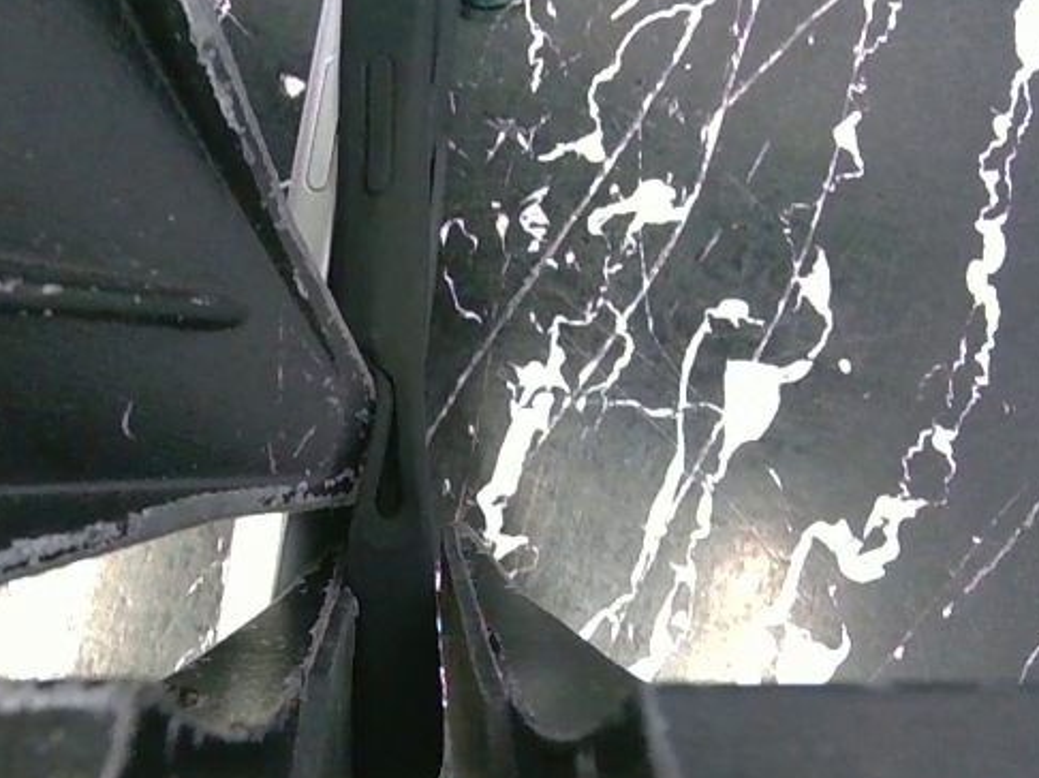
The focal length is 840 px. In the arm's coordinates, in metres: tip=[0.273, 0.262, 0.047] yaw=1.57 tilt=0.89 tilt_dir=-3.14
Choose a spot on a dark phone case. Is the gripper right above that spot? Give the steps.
Dark phone case: pixel (398, 13)
Spot straight below the gripper: (400, 543)
Offset right in the picture ≈ 0.001 m
Offset up in the picture ≈ 0.074 m
Picture right, in the arm's axes = (cos(yaw), sin(yaw)) = (cos(1.57), sin(1.57)) = (0.001, 1.000)
Picture up, in the arm's axes = (-sin(yaw), cos(yaw)) = (-1.000, 0.001)
Move = offset right × picture right + offset up × picture up = 0.001 × (0.001, 1.000) + 0.074 × (-1.000, 0.001) = (-0.074, 0.001) m
Goal = tip + move = (0.273, 0.262) + (-0.074, 0.001) = (0.199, 0.263) m
Length of the move = √((-0.074)² + 0.001²) = 0.074 m
Lined up (within 0.02 m)? 0.074 ≥ 0.02, so no
